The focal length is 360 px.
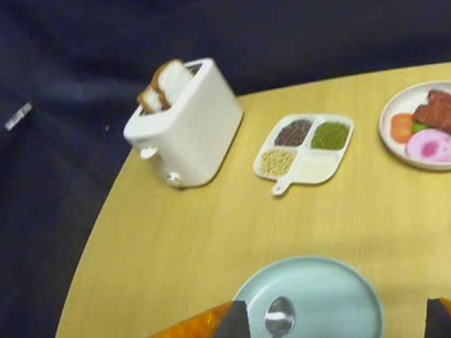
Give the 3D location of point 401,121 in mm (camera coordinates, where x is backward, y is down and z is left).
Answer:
(-537, -93, -285)

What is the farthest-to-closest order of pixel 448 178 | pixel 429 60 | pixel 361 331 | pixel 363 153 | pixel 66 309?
pixel 429 60 → pixel 66 309 → pixel 363 153 → pixel 448 178 → pixel 361 331

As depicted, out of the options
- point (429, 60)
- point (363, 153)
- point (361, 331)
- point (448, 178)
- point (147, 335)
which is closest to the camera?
point (361, 331)

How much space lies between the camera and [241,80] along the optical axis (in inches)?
32.90

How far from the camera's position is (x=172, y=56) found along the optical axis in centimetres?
82.0

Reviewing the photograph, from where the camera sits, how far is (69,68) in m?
0.899

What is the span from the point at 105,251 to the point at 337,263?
0.455 meters

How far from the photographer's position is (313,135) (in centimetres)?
61.2

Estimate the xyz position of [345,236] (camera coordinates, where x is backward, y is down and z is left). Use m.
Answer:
(-0.452, 0.103, -0.155)

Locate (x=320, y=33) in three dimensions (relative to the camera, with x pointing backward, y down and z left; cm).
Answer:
(-69.7, -32.9, -18.3)

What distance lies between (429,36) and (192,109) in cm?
51.8

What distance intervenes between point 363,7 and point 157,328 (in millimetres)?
754

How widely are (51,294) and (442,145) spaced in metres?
1.043

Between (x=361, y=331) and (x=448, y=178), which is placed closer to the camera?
(x=361, y=331)

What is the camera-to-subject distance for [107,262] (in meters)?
0.643

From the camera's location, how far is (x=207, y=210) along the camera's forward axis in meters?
0.615

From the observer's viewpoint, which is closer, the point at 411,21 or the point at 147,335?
the point at 147,335

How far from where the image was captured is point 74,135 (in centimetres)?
104.4

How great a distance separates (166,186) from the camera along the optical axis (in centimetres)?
72.7

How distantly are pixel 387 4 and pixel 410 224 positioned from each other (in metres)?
0.511

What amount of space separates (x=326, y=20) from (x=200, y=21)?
27.1 centimetres

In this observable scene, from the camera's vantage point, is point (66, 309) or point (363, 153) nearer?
point (363, 153)

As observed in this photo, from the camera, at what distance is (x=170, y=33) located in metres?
0.771
